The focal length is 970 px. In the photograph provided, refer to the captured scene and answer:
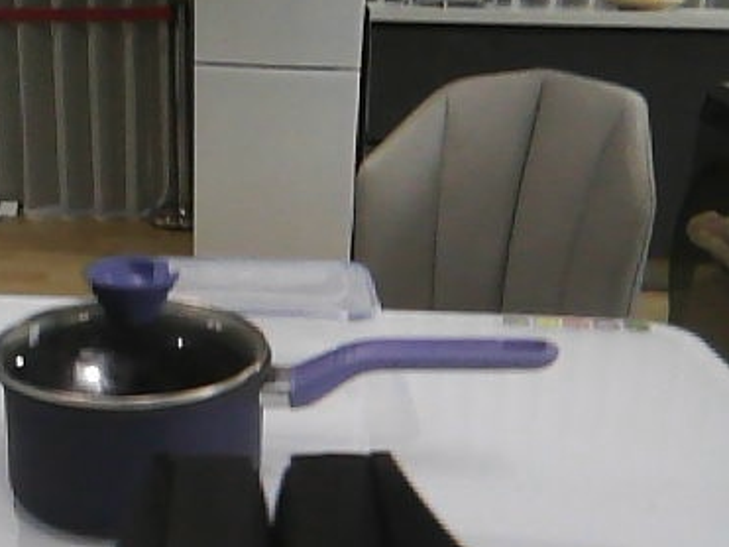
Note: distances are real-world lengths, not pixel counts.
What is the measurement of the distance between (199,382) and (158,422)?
48 mm

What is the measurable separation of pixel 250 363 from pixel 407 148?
1.128m

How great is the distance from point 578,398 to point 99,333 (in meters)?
0.390

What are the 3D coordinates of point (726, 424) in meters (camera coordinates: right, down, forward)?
(0.270, 0.113, 0.773)

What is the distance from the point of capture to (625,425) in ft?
2.482

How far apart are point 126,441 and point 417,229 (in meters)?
1.197

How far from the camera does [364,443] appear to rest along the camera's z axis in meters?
0.697

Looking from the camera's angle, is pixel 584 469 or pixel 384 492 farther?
pixel 584 469

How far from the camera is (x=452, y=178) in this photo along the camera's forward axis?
66.62 inches

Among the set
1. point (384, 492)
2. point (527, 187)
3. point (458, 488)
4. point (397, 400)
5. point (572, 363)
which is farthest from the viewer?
point (527, 187)

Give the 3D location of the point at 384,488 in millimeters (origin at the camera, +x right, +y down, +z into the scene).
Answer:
(2, 24, 108)

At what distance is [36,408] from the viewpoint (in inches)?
20.93

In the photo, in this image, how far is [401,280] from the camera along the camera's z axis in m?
1.710

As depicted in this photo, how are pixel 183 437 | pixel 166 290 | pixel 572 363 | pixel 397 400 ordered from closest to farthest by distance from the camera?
pixel 183 437
pixel 166 290
pixel 397 400
pixel 572 363

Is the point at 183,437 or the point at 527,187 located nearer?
the point at 183,437

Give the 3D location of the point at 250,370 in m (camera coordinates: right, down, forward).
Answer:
(-0.068, 0.058, 0.574)

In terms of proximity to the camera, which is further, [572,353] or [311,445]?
[572,353]

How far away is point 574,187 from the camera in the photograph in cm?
161.7

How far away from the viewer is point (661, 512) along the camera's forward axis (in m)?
0.640

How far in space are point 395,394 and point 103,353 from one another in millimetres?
270

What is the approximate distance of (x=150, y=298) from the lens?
0.579 m

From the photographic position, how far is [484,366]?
1.975 feet

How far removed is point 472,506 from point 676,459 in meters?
0.171
